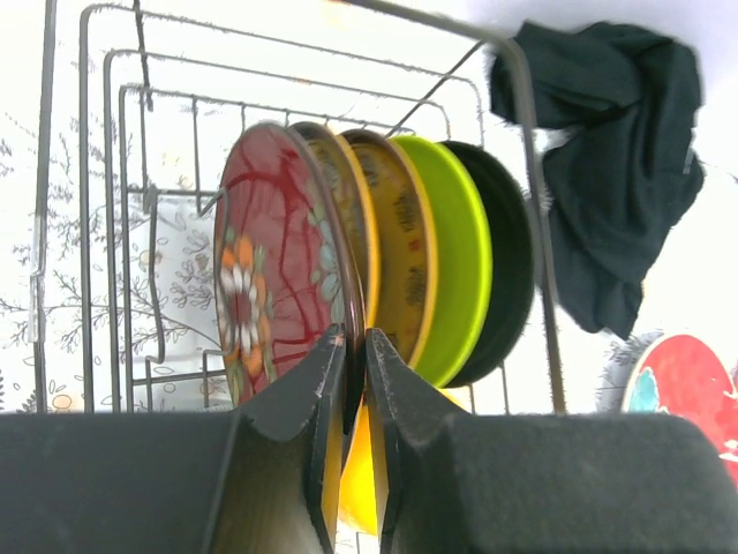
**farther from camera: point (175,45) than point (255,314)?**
Yes.

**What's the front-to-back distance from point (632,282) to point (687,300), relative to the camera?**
Depth difference is 3.6 inches.

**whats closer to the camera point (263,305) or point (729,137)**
The nearer one is point (263,305).

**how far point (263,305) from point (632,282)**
It's about 15.4 inches.

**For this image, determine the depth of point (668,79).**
Its depth is about 15.4 inches.

